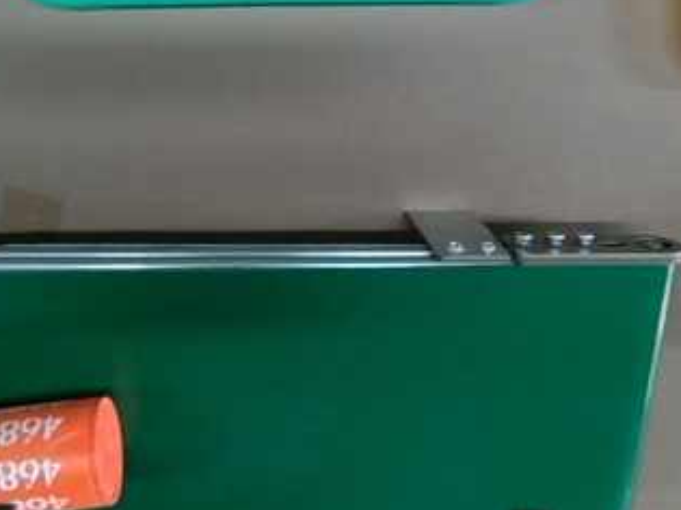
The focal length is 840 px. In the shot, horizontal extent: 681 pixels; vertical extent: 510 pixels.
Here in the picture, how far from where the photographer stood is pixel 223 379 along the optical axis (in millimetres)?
375

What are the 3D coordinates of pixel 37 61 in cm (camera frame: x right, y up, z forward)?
(-14.1, 9.0, 38.3)

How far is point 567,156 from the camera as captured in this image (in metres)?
0.43

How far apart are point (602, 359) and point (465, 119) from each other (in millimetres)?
132

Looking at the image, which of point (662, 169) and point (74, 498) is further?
point (662, 169)

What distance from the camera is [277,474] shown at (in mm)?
395

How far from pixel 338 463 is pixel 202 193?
0.479ft

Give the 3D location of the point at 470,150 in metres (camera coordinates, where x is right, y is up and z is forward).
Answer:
(0.065, 0.053, 0.419)

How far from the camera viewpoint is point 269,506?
40.0 centimetres

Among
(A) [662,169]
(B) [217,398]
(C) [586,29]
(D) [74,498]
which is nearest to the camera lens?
(D) [74,498]

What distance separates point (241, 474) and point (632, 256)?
0.672 feet

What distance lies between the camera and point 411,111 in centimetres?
40.9

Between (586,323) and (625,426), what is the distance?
63 millimetres

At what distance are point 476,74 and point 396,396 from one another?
0.522ft

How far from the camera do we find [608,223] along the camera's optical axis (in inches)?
17.40

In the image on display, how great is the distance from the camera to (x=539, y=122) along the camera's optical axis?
0.42 metres

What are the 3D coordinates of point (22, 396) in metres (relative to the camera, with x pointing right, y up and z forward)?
(-0.141, -0.062, 0.368)

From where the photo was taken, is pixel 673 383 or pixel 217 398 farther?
pixel 673 383

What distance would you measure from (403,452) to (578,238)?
5.06 inches

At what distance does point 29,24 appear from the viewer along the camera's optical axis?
376mm

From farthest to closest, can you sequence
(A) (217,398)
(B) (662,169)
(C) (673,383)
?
1. (C) (673,383)
2. (B) (662,169)
3. (A) (217,398)

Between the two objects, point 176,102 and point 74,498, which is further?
point 176,102

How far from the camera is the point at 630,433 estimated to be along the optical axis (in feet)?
1.35
